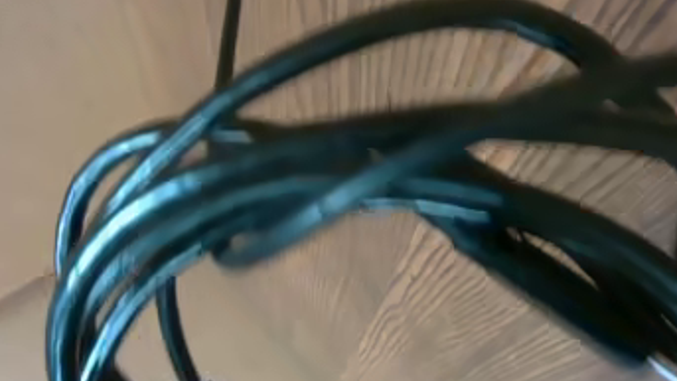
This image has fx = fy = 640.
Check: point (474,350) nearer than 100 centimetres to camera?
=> Yes.
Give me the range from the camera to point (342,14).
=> Point (342,14) sits about 30.3 centimetres away.
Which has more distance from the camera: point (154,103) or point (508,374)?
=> Point (154,103).
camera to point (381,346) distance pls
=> Roughly 58.7 centimetres from the viewpoint.
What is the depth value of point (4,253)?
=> 78.3 centimetres.
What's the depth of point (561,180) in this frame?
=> Around 24.8 centimetres.
